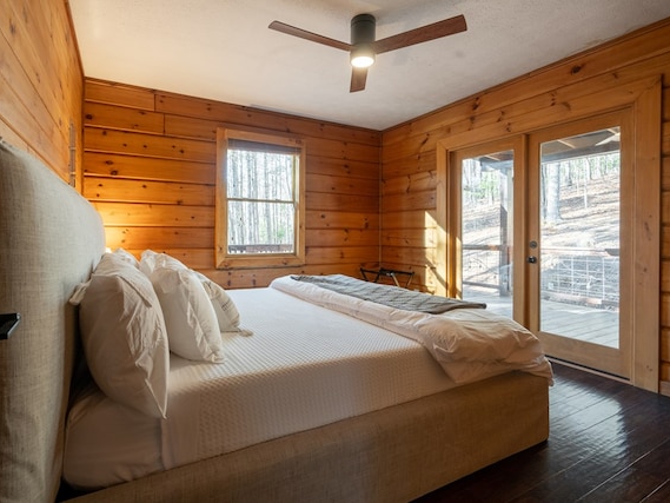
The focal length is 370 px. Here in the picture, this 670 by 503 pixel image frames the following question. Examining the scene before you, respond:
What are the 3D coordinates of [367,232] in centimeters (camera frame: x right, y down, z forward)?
(42, -25, 482)

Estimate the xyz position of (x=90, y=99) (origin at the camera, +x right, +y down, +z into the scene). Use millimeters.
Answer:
(-2185, -1354, 3208)

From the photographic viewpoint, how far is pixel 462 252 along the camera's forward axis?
3.94 m

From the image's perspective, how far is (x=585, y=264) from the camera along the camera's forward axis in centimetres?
293

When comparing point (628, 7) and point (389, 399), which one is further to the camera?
point (628, 7)

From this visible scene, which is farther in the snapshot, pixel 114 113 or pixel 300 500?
pixel 114 113

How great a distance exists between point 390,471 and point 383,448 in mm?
108

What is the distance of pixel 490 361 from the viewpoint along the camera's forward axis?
1605 mm

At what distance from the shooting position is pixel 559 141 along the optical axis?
121 inches

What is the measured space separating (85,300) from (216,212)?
2.83m

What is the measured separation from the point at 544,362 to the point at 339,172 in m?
3.28

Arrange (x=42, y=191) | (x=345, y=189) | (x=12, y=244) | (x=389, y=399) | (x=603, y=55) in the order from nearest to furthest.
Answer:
(x=12, y=244) < (x=42, y=191) < (x=389, y=399) < (x=603, y=55) < (x=345, y=189)

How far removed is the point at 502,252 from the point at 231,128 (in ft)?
9.73

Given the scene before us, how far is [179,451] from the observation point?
1.07 meters

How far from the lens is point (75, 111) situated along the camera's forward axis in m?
2.77

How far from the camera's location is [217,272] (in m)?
3.78

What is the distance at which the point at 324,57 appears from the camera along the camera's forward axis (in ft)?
9.43

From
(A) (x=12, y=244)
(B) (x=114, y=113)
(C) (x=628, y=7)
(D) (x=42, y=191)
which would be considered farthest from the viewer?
(B) (x=114, y=113)

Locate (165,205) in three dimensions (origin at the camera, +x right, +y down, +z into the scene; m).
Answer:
(-1.66, -0.45, 3.54)

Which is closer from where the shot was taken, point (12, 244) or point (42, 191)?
point (12, 244)

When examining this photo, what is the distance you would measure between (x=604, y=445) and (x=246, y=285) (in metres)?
3.15

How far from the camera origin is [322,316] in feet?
6.59

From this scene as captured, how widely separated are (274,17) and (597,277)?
9.70 ft
